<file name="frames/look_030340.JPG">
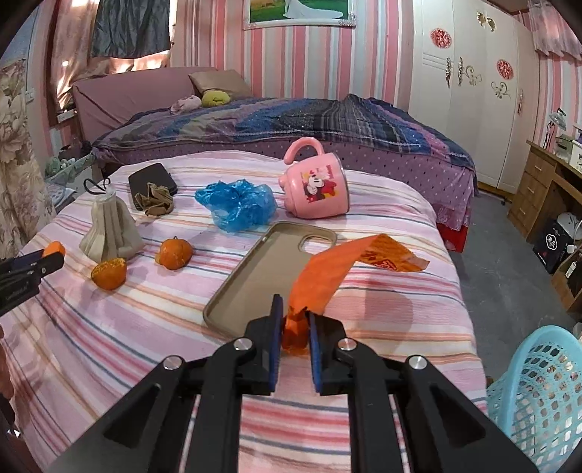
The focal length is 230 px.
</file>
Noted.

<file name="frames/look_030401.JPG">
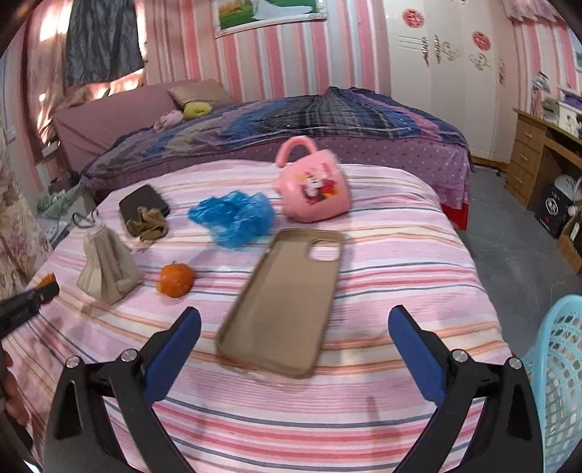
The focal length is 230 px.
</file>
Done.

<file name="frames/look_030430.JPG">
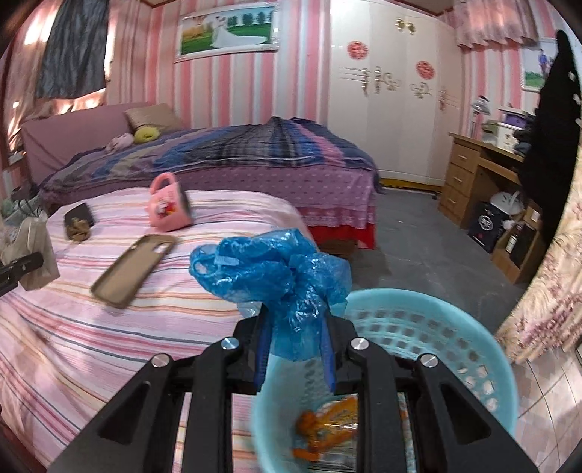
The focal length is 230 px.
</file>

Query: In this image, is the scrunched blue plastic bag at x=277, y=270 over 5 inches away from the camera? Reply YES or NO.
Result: NO.
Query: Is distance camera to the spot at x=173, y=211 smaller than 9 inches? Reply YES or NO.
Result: NO.
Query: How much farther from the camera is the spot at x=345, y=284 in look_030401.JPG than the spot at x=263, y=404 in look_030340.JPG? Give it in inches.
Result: 2.8 inches.
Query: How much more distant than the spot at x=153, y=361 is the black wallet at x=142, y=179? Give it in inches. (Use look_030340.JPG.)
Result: 9.3 inches.
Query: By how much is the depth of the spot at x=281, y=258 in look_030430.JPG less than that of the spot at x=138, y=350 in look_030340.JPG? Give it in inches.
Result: 1.0 inches.
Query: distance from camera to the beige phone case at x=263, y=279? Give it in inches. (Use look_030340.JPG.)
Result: 8.1 inches.
